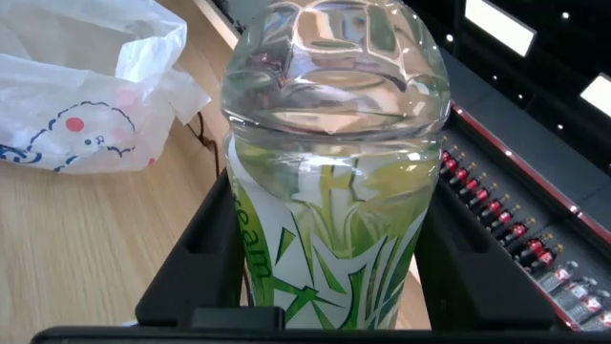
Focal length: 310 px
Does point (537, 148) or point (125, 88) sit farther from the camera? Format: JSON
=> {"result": "point (537, 148)"}
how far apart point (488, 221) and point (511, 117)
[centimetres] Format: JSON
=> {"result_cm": 60.0}
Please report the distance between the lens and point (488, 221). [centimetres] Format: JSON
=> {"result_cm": 157.5}
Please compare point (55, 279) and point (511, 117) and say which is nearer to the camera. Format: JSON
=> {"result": "point (55, 279)"}
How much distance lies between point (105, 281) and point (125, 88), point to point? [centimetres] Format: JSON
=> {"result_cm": 16.1}
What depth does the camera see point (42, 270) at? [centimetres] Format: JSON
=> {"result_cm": 16.9}
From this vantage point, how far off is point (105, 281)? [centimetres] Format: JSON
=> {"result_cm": 19.1}
